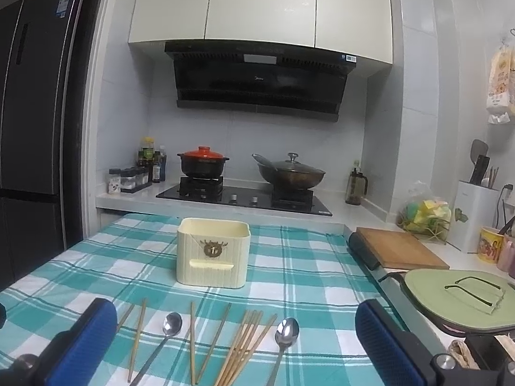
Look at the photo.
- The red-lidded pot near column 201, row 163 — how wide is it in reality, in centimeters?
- Looks like 20.0 centimeters.
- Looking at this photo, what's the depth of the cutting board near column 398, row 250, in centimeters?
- The depth is 70.8 centimeters.
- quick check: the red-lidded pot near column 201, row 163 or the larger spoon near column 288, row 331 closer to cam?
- Closer: the larger spoon
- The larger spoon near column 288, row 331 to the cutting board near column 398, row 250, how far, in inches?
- About 17.8 inches, straight-line.
